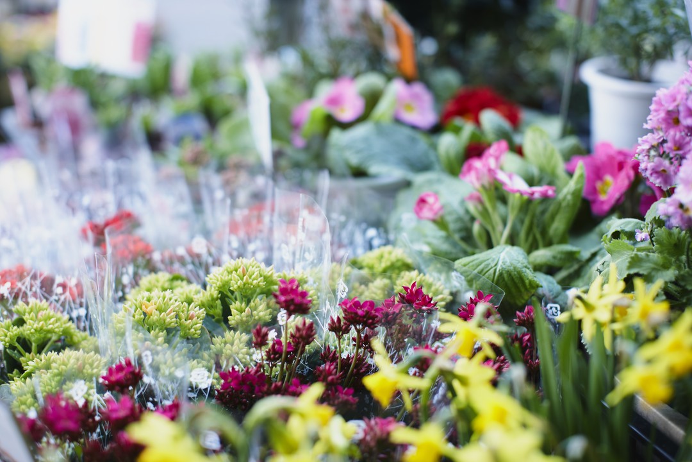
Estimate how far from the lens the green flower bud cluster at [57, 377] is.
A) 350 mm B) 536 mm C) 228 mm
B)
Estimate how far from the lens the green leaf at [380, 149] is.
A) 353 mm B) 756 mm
B)
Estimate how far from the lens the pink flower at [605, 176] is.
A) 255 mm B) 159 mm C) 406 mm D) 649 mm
D)
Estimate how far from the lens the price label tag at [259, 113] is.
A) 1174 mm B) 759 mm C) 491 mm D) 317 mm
B)
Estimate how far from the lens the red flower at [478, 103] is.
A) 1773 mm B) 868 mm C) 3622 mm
B)
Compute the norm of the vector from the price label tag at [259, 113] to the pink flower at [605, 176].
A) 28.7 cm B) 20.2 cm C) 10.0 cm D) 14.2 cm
A)
